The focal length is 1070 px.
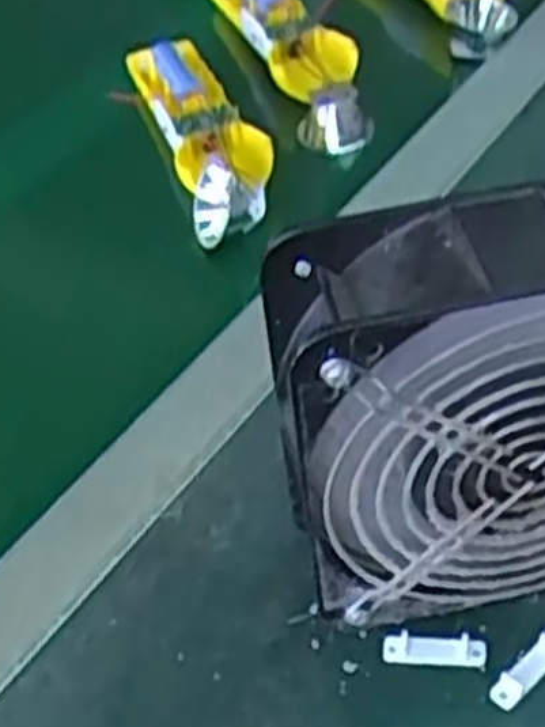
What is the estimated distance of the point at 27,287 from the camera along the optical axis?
5.595 feet

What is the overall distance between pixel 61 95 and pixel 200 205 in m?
0.876

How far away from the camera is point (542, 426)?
328mm

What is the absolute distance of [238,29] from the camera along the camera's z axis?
0.750 meters

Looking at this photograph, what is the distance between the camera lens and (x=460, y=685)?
374 millimetres

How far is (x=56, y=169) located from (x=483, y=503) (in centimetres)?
125.1

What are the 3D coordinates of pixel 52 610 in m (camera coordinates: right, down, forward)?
(-0.085, 0.096, 0.413)

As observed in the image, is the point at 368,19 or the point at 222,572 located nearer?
the point at 222,572

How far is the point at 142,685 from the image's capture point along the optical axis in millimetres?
385

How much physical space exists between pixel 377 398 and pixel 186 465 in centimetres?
17.0

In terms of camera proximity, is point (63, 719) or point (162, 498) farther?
point (162, 498)

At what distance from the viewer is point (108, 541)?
0.437 meters

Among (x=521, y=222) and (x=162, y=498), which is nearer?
(x=521, y=222)

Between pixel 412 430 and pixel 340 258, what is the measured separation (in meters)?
0.059

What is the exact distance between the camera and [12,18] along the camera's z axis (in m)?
1.302

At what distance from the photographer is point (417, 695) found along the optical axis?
372 millimetres

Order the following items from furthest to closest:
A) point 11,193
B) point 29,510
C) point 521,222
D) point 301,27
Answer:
1. point 29,510
2. point 11,193
3. point 301,27
4. point 521,222

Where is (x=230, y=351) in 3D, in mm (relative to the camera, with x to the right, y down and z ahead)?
(-19, -5, 494)

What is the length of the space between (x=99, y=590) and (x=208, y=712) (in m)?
0.072

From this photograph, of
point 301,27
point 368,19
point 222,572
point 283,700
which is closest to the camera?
point 283,700

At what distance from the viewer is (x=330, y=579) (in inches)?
14.52

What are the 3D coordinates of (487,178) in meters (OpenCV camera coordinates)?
(0.143, -0.122, 0.722)

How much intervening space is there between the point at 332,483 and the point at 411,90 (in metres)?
0.521
